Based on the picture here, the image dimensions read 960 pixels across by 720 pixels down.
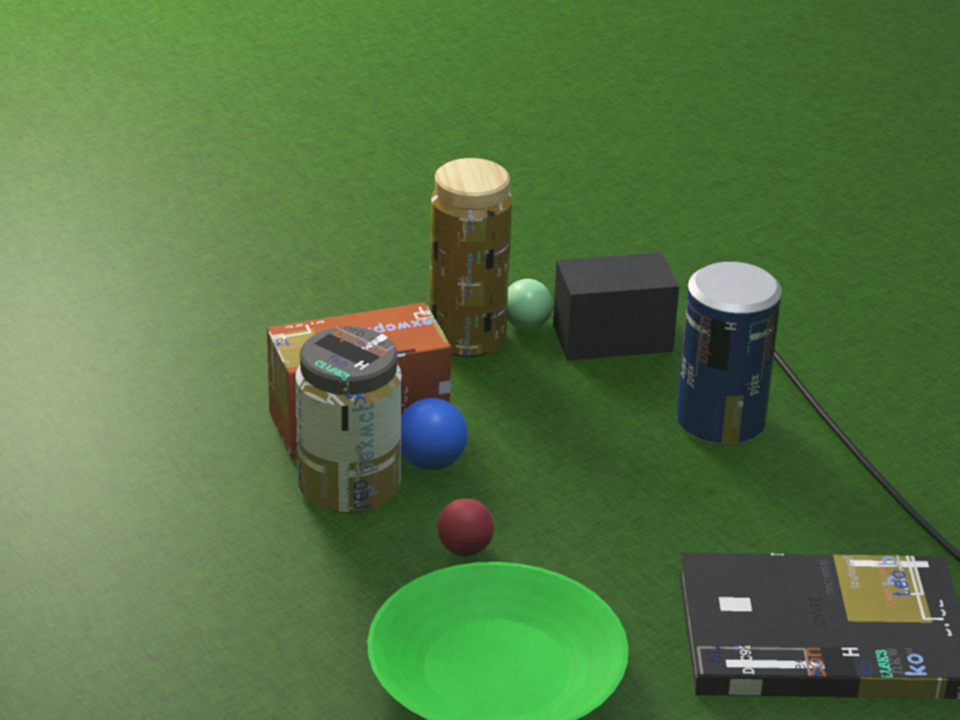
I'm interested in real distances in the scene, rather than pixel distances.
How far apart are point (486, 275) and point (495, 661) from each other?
0.358m

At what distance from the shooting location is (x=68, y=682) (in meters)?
1.395

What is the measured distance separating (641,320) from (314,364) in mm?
319

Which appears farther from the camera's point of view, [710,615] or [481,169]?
[481,169]

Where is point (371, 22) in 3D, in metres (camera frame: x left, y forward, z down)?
(0.107, 2.205, -0.334)

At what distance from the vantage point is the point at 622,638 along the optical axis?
140.9 cm

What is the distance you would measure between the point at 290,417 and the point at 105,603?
0.656 feet

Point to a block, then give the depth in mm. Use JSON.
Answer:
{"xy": [615, 306], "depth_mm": 1693}

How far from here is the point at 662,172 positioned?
1967 mm

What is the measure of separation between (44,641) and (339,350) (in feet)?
0.900

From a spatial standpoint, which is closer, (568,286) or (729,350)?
(729,350)

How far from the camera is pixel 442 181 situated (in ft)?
5.388

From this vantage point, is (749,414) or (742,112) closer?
(749,414)

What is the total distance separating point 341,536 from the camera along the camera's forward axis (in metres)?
1.524

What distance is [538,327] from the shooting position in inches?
68.47

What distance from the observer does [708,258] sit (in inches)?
72.68

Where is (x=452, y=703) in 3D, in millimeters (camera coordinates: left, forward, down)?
(17, 1383, 213)

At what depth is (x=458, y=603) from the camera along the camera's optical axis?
145.2 cm
